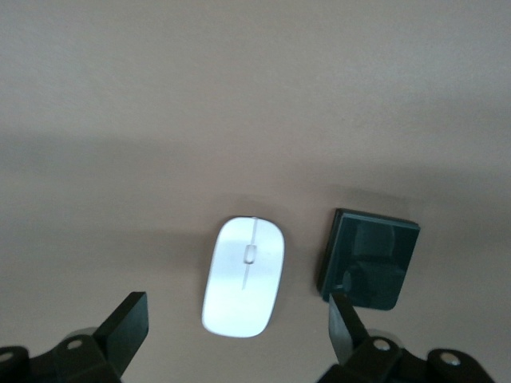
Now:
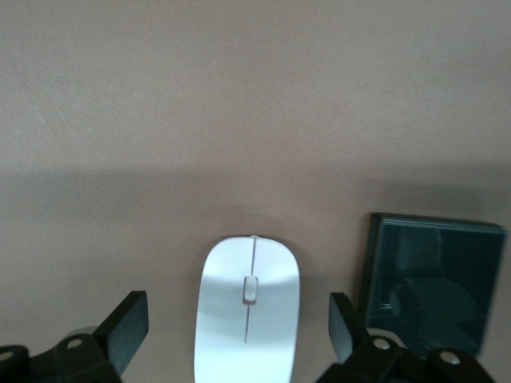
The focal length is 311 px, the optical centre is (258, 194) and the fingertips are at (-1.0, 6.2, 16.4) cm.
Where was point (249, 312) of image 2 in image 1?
[247, 269]
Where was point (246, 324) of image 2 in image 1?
[244, 277]
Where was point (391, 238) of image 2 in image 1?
[347, 227]
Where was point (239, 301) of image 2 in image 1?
[241, 261]
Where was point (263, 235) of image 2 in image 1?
[261, 217]
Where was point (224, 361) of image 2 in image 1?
[226, 302]
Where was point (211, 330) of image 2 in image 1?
[219, 280]
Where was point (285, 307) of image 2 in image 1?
[272, 268]
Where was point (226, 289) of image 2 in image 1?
[233, 252]
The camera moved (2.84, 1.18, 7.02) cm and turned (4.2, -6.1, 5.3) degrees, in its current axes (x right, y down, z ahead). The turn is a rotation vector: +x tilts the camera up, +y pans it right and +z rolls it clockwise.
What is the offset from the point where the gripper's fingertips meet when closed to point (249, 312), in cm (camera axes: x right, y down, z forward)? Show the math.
In image 1: (247, 269)
Lens distortion: small
With the camera's turn undone = (247, 269) rotated by (-4.2, 6.1, -5.3) degrees = (288, 293)
Shift in x = 288 - 249 = 39 px
Pixels from centre = 288 - 258 = 30 px
Depth = (focal length × move right - pixels from centre × move ahead) / shift = (311 × 2.84 - 30 × 7.02) / 39 = (883.24 - 210.6) / 39 = 672.64 / 39 = 17.2 cm
Right of the camera = (x - centre x) × depth / focal length = (249 - 258) × 17.2 / 311 = -0.5 cm
Down from the camera = (y - centre y) × depth / focal length = (312 - 194) × 17.2 / 311 = 6.5 cm
Offset = (right, down, depth) - fingertips = (-0.5, 6.5, 17.2) - (-1.0, 6.2, 16.4) = (0.5, 0.3, 0.8) cm
Is that point where the fingertips would close? maybe
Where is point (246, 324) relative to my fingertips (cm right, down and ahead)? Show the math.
In image 1: (244, 277)
Lens distortion: small
With the camera's turn undone = (244, 277) rotated by (-4.2, 6.1, -5.3) degrees = (286, 302)
Shift in x = 286 - 246 = 40 px
Pixels from centre = 286 - 258 = 28 px
Depth = (focal length × move right - pixels from centre × move ahead) / shift = (311 × 2.84 - 28 × 7.02) / 40 = (883.24 - 196.56) / 40 = 686.68 / 40 = 17.2 cm
Right of the camera = (x - centre x) × depth / focal length = (246 - 258) × 17.2 / 311 = -0.7 cm
Down from the camera = (y - centre y) × depth / focal length = (324 - 194) × 17.2 / 311 = 7.2 cm
Offset = (right, down, depth) - fingertips = (-0.7, 7.2, 17.2) - (-1.0, 6.2, 16.4) = (0.3, 1.0, 0.8) cm
Is that point where the fingertips would close? maybe
